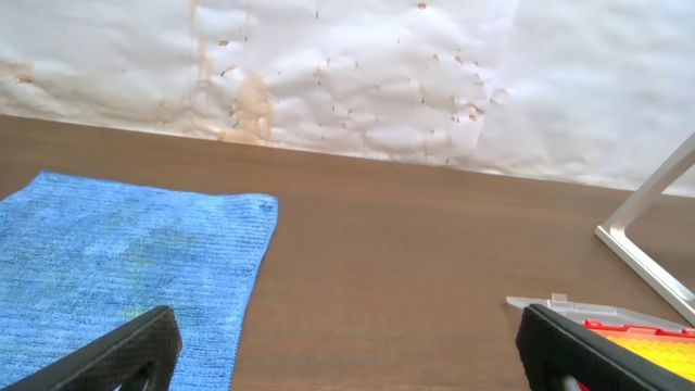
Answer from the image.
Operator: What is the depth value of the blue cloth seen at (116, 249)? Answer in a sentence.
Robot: The camera depth at the blue cloth seen at (116, 249) is 33.9 centimetres.
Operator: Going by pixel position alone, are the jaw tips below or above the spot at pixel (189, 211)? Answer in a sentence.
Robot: In the 2D image, the jaw tips are below the spot at pixel (189, 211).
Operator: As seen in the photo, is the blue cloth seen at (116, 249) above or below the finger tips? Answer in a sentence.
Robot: In the photo, the blue cloth seen at (116, 249) is above the finger tips.
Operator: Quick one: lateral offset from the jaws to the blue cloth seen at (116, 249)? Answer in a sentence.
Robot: The lateral move that lines the hand up with the blue cloth seen at (116, 249) is 22.9 centimetres left.
